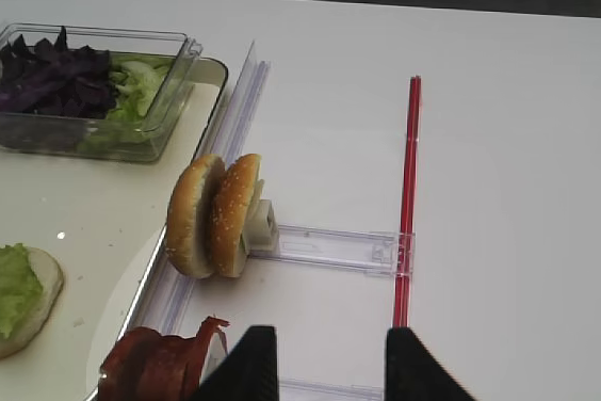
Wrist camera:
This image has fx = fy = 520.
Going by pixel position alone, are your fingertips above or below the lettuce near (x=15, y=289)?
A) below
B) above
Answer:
A
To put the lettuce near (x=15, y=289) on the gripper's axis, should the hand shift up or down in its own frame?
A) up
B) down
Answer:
B
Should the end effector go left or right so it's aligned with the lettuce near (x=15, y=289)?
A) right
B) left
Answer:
B
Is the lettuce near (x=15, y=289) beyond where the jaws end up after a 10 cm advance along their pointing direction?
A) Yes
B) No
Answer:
A
